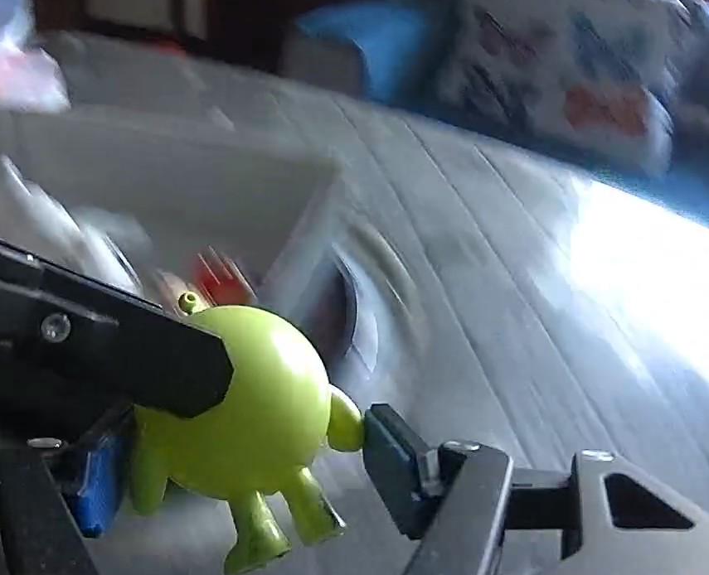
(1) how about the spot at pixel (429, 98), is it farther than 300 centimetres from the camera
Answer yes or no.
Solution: no
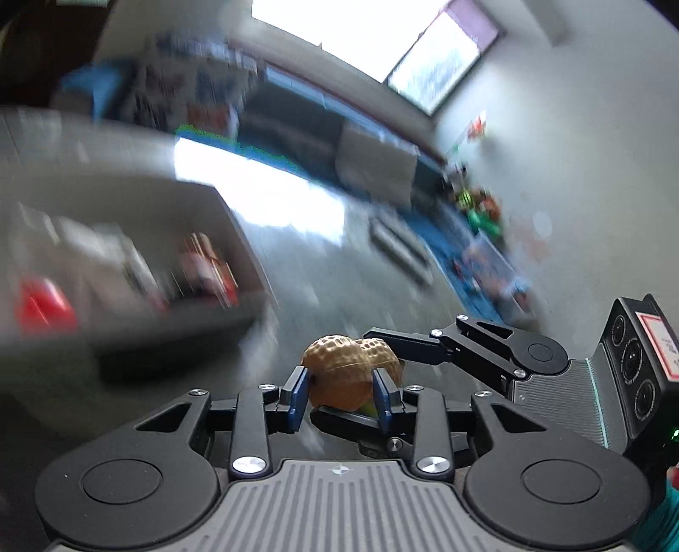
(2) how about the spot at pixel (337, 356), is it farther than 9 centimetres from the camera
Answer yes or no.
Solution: yes
